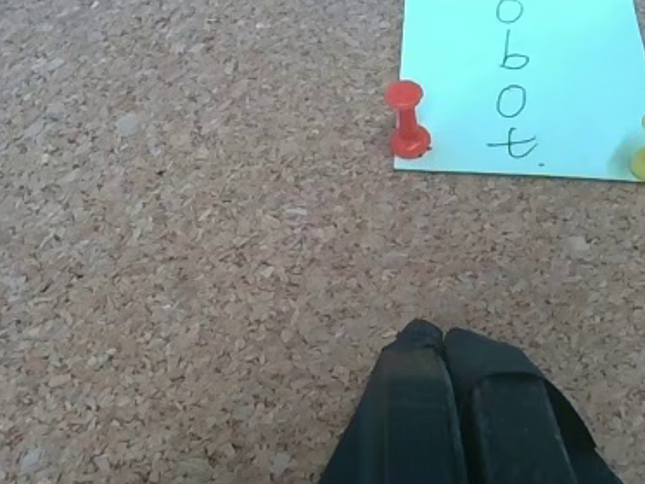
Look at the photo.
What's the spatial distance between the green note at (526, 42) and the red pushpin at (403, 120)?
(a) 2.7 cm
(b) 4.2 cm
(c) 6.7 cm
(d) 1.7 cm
(b) 4.2 cm
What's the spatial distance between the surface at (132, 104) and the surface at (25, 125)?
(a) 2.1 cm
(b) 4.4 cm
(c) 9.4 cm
(a) 2.1 cm
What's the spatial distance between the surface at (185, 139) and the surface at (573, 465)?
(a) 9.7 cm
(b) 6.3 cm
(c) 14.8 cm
(a) 9.7 cm
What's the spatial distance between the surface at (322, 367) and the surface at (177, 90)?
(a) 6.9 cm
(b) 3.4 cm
(a) 6.9 cm
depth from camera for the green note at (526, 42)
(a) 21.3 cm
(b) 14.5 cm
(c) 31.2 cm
(b) 14.5 cm
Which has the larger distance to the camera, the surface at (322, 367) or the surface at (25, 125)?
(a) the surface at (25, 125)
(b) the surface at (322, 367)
(a) the surface at (25, 125)
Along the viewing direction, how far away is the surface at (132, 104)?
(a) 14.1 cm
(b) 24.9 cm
(a) 14.1 cm
